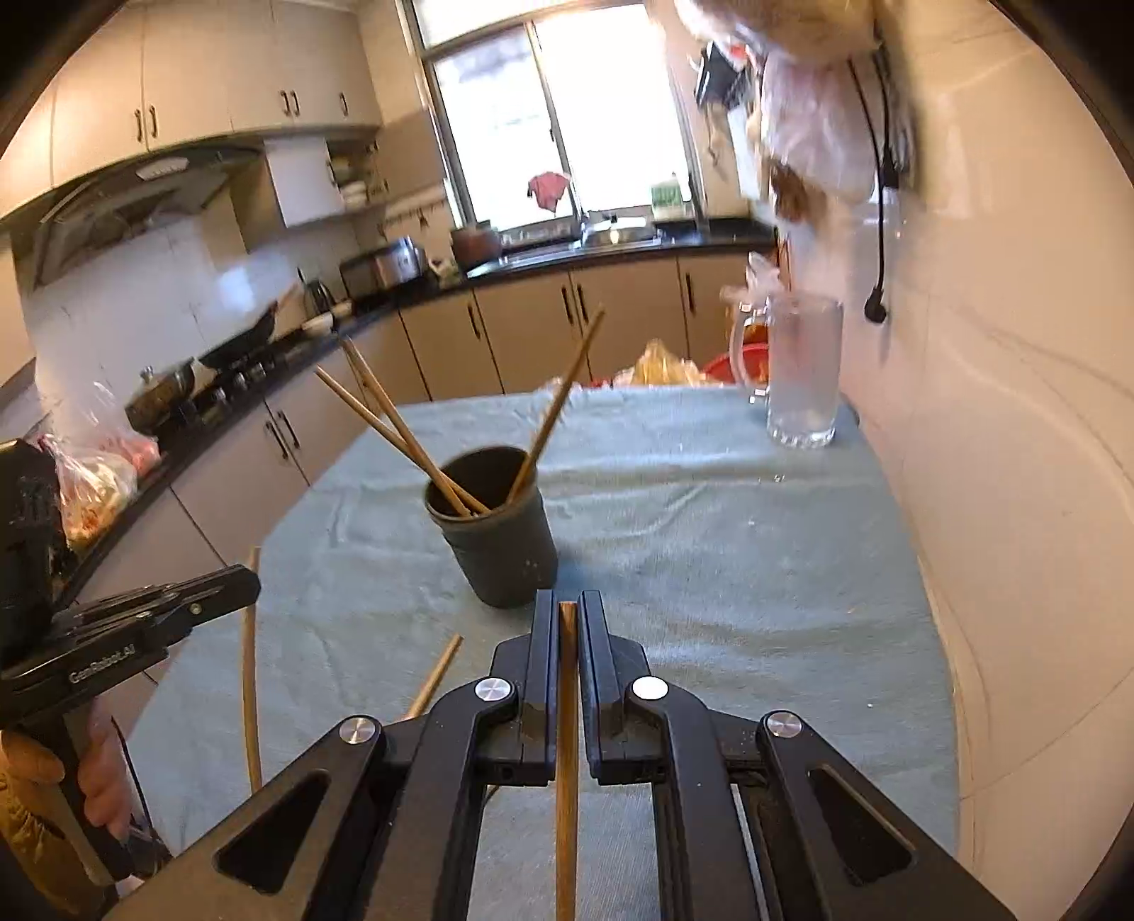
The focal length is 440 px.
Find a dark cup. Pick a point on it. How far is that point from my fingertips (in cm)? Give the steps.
Where the fingertips would meet: at (562, 609), depth ≈ 12.9 cm
Dark cup: at (505, 555), depth ≈ 28.9 cm
Ahead = object depth - fingertip depth = 28.9 - 12.9 = 16.0 cm
Right of the fingertips ≈ -3.7 cm
Down from the fingertips ≈ 0.8 cm
Straight-line distance = sqrt(ahead^2 + right^2 + down^2) = sqrt(16.0^2 + (-3.7)^2 + 0.8^2) = 16.4 cm
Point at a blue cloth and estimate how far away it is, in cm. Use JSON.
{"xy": [762, 570], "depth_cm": 29.8}
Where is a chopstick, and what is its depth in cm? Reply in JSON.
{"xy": [537, 443], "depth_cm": 27.0}
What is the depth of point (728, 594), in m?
0.290
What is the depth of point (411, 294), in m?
1.547
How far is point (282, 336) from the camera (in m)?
1.489
